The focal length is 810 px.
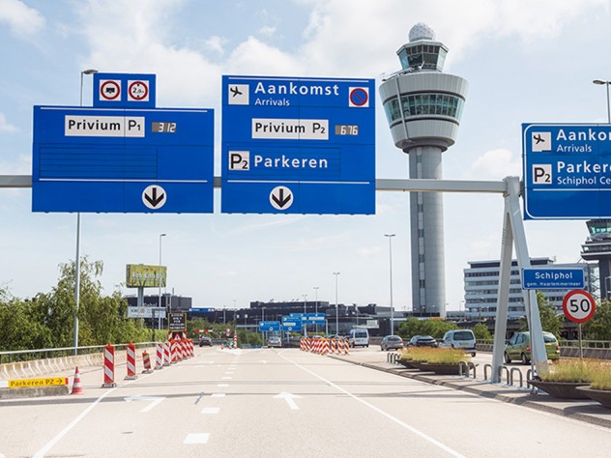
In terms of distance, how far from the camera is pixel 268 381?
27.5 meters

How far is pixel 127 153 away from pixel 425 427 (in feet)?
43.1

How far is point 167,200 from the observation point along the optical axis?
2303 cm

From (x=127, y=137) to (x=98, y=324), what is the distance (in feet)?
98.4

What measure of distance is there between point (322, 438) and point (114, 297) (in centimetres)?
4176

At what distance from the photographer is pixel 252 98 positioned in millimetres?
23985

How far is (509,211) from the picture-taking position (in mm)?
23833

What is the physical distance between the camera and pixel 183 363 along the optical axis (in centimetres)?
4538

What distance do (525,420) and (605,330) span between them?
4311 cm

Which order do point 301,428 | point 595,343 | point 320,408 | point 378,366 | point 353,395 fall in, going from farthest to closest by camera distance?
point 595,343 → point 378,366 → point 353,395 → point 320,408 → point 301,428

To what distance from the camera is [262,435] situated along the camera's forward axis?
41.2 feet

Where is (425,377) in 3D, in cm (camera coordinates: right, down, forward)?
(423, 521, 2835)

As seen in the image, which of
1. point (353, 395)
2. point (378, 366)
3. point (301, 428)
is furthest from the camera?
point (378, 366)

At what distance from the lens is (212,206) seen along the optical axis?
76.1 feet

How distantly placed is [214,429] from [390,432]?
9.51 ft

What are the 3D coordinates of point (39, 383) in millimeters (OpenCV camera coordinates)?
(-7098, 4110, 21709)

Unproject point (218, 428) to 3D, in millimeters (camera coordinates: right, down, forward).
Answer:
(-1441, 3327, 13520)

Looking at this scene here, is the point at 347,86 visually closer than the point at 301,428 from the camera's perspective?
No

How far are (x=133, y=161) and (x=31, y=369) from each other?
11318 mm

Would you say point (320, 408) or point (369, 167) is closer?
point (320, 408)

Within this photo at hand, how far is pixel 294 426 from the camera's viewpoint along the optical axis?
13763mm

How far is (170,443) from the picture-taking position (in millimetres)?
11826

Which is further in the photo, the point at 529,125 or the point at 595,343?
the point at 595,343
